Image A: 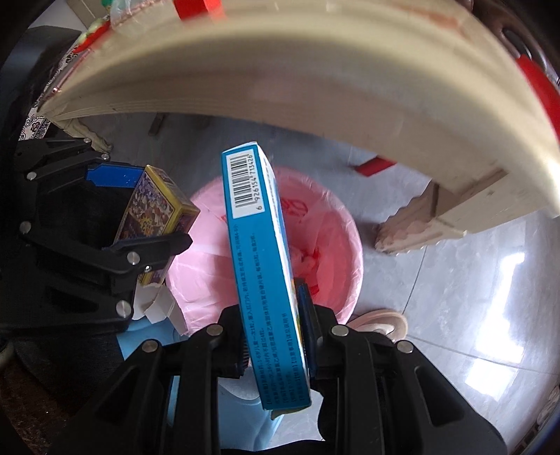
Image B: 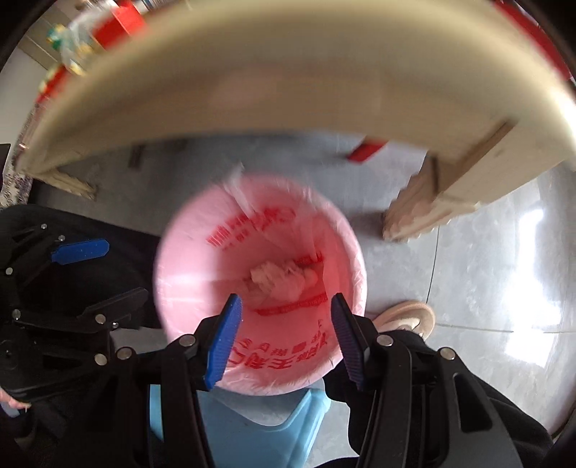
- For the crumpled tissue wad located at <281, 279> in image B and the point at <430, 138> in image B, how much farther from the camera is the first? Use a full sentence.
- Relative to the point at <430, 138> in image B, the crumpled tissue wad located at <281, 279> in image B is further back by 0.357 m.
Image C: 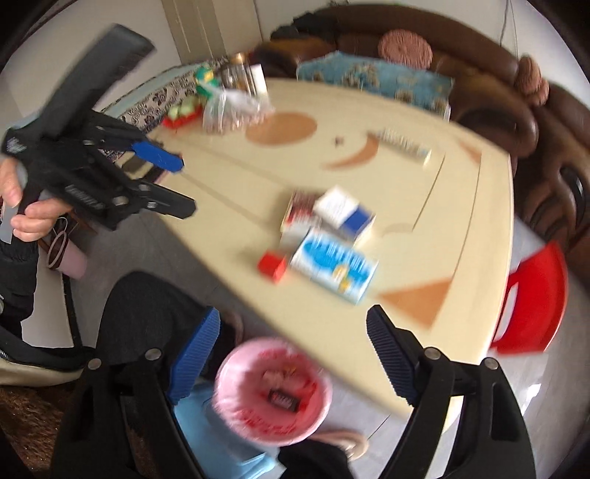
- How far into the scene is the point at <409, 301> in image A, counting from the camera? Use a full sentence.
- The point at <409, 301> in image A appears at a camera distance of 0.456 m.
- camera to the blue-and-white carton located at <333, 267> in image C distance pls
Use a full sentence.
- Along the camera's viewing axis, the blue-and-white carton located at <333, 267> in image C is 0.306 m out.
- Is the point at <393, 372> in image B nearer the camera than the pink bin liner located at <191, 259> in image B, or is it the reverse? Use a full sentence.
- The nearer to the camera, of the point at <393, 372> in image B and the pink bin liner located at <191, 259> in image B, is the point at <393, 372> in image B.
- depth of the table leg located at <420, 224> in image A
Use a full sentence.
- The depth at the table leg located at <420, 224> in image A is 0.261 m.
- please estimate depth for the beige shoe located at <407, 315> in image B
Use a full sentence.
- From the lens, the beige shoe located at <407, 315> in image B is about 0.379 m away.
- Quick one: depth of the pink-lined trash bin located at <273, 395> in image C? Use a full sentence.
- Seen from the camera, the pink-lined trash bin located at <273, 395> in image C lies at a depth of 0.590 m.
